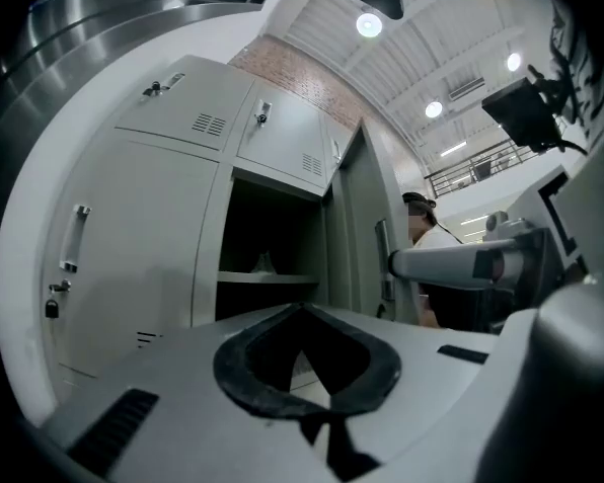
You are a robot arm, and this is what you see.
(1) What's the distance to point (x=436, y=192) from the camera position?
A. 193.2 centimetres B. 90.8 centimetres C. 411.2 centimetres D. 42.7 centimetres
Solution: C
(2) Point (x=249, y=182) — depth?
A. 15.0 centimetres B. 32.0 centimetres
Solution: B
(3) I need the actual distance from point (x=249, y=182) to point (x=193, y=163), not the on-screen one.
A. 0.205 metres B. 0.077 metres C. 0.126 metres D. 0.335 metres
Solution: C
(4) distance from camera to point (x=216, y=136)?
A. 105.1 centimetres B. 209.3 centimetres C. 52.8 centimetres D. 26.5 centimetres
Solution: D
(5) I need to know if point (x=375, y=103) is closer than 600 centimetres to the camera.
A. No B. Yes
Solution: B
